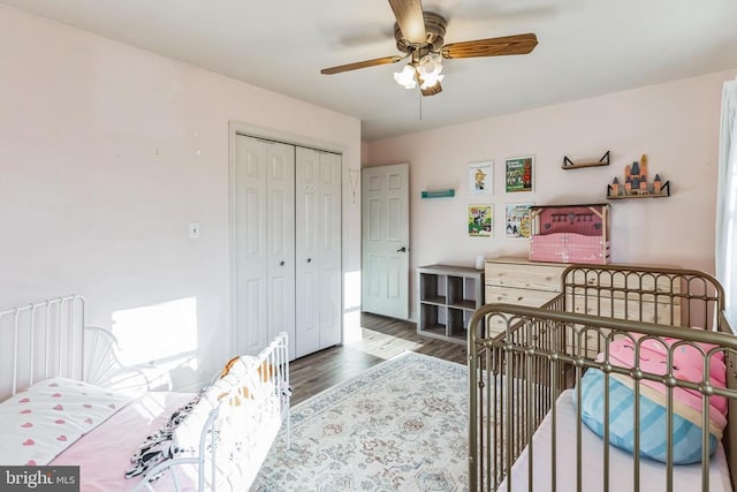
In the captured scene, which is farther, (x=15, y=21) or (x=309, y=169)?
(x=309, y=169)

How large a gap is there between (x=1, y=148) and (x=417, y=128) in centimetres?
368

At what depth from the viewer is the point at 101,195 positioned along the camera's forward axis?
2.29 metres

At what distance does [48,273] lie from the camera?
210 centimetres

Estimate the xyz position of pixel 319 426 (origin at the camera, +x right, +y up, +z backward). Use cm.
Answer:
(-31, -116, -234)

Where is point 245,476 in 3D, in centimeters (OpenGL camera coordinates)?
(-48, -91, -145)

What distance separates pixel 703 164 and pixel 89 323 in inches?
180

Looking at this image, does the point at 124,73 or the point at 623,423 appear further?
the point at 124,73

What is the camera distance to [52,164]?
2.10m

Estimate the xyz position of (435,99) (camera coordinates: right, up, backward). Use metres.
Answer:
(0.63, 1.36, -3.40)

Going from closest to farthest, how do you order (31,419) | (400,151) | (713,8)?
(31,419), (713,8), (400,151)

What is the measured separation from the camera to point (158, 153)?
8.29 ft

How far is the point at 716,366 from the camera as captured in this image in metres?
1.59

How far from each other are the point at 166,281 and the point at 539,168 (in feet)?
11.5

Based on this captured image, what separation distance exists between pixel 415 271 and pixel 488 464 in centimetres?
347

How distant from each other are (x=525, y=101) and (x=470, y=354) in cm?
307

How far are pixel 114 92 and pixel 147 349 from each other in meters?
1.69

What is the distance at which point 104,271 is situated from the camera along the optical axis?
2.30m

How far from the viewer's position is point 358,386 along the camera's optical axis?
9.51 ft

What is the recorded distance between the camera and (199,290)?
2.78 metres

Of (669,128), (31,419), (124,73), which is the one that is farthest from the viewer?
(669,128)

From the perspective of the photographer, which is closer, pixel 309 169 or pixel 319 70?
pixel 319 70

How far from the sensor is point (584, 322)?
3.41 ft
